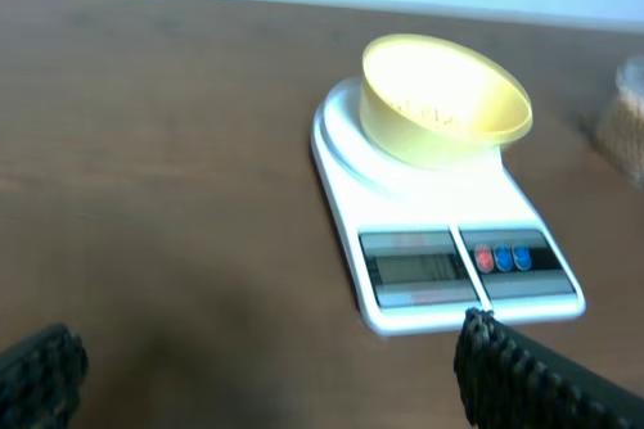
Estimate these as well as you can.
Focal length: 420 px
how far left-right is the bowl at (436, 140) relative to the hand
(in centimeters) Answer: Just about 10.1 centimeters to the right.
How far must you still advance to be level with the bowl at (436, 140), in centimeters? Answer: Approx. 17.2 centimeters.
